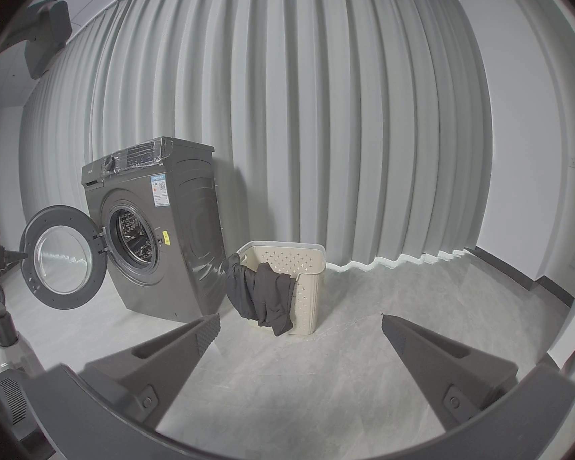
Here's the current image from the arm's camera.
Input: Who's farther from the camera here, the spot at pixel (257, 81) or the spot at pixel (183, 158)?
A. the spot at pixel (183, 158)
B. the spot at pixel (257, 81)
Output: B.
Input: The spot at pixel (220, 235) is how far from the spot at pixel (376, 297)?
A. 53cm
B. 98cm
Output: B.
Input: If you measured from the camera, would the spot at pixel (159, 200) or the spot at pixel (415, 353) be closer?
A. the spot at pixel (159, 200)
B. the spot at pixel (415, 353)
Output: B.
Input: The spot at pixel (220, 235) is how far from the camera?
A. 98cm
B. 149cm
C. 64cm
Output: A.
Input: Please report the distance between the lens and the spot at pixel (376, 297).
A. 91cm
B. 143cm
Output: A.
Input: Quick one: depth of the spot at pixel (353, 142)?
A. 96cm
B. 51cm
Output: A.
